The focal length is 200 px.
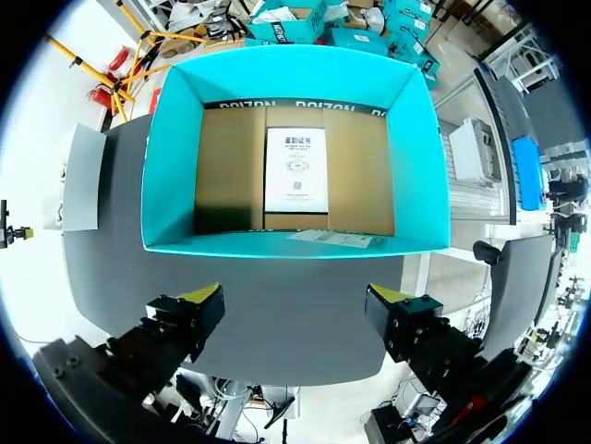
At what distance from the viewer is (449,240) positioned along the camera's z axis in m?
0.19

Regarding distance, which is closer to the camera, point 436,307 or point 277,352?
point 436,307

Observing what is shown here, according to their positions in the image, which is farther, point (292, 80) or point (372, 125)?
point (372, 125)

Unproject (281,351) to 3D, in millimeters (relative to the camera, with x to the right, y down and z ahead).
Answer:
(-34, 283, 354)

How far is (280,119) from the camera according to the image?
13.58 inches

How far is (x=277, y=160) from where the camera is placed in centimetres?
34.7

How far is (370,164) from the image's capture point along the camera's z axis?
0.35 meters

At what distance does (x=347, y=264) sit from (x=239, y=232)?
206mm

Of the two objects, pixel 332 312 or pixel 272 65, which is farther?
pixel 332 312

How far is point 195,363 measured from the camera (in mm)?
350

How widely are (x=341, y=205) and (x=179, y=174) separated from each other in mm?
289

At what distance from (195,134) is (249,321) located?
1.271ft

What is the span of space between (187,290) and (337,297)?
1.021 ft

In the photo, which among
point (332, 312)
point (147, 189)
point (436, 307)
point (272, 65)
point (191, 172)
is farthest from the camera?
point (332, 312)

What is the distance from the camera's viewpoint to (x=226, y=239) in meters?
0.26

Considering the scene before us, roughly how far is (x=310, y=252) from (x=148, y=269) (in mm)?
401

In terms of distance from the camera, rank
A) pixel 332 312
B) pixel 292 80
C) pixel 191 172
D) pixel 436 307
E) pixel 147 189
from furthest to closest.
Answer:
1. pixel 332 312
2. pixel 191 172
3. pixel 292 80
4. pixel 147 189
5. pixel 436 307

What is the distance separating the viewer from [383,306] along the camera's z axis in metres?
0.09

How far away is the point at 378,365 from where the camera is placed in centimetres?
36.0

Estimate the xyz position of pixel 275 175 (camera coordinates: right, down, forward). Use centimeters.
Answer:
(-3.9, -8.2, 34.7)

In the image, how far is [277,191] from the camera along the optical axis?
347 millimetres

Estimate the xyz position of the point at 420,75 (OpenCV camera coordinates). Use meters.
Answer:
(0.195, -0.228, 0.194)

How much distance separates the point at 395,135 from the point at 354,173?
117mm
